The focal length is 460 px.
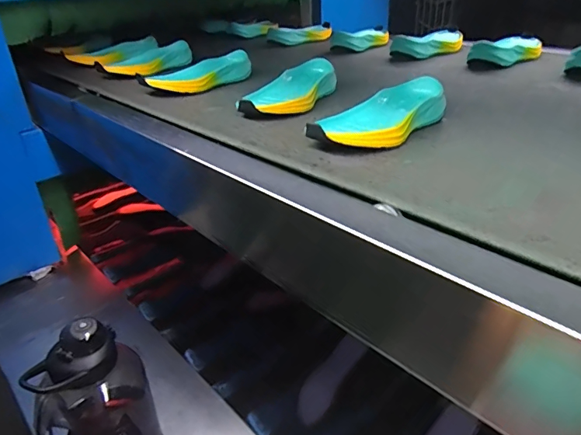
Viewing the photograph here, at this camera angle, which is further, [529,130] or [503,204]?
[529,130]

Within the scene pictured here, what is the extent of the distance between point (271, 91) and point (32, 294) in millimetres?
729

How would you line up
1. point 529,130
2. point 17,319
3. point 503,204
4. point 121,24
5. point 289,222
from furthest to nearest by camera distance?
point 121,24 > point 17,319 > point 289,222 > point 529,130 > point 503,204

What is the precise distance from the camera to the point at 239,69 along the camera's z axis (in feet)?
2.574

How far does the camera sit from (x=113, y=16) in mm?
1028

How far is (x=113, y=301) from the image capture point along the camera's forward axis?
105.4cm

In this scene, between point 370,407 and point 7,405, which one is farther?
point 7,405

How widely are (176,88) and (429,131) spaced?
1.323 ft

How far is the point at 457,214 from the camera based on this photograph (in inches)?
13.68

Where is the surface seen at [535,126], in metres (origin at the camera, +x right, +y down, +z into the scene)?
(0.275, -0.102, 0.513)

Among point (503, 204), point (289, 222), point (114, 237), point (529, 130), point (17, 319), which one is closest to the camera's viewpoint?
point (503, 204)

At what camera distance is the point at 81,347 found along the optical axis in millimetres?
532

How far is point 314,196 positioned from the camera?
0.373 metres

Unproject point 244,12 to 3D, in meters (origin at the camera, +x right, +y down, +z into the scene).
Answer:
(-0.131, -0.582, 1.295)

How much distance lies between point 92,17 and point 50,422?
2.686 feet

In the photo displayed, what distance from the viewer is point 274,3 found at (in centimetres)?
132.2

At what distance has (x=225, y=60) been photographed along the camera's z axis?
0.775 meters

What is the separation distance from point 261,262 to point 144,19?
74.6 centimetres

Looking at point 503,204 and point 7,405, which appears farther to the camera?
point 7,405

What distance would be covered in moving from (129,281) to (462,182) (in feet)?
3.134

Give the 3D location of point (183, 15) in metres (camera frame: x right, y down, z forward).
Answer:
(-0.275, -0.522, 1.179)

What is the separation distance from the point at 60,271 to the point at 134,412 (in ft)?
1.803

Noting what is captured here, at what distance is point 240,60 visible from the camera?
0.790 m
